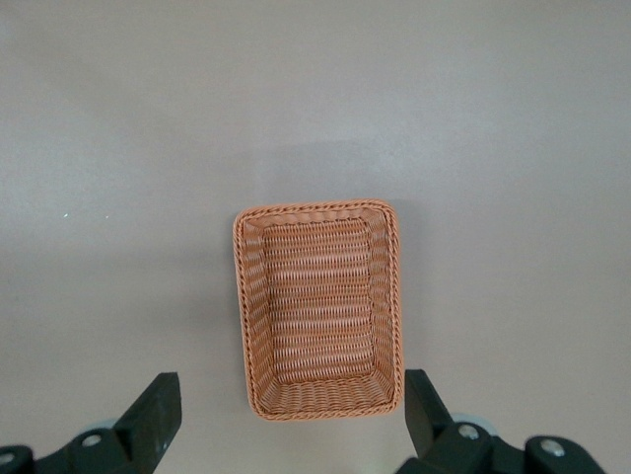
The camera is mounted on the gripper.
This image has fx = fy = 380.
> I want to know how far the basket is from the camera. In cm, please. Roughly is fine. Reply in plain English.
Its depth is about 62 centimetres.
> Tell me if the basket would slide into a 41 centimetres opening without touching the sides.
Yes.
